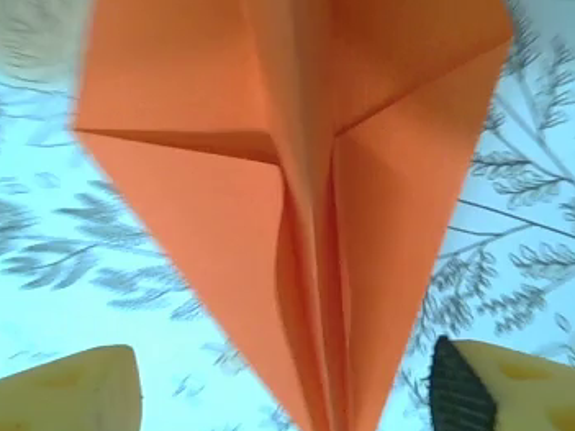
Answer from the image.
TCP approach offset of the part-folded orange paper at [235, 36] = 0.082 m
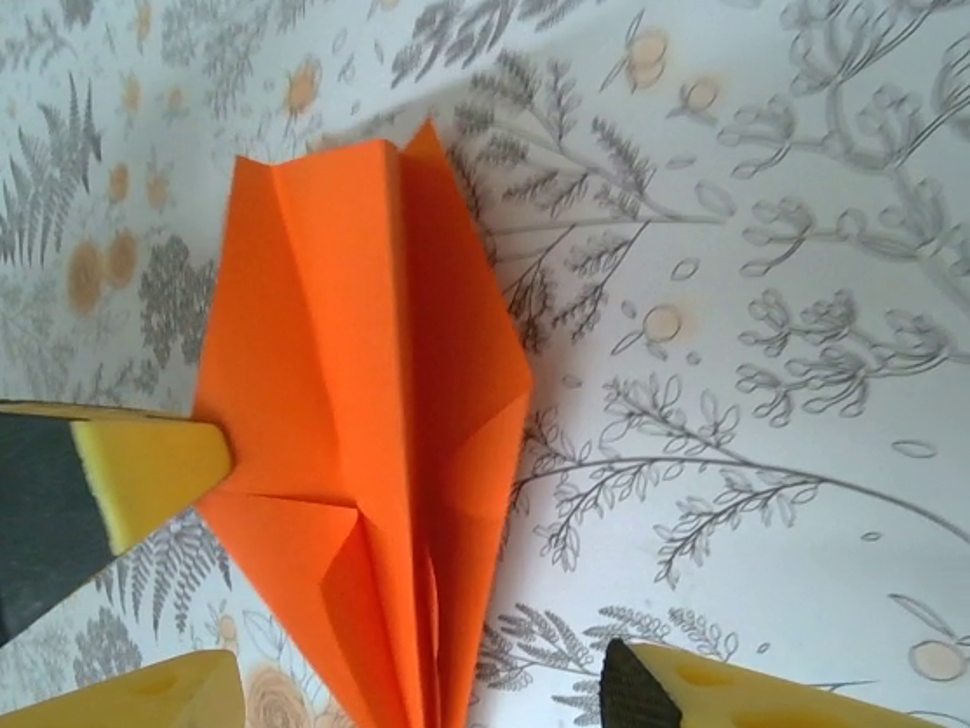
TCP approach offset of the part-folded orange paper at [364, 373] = 0.101 m
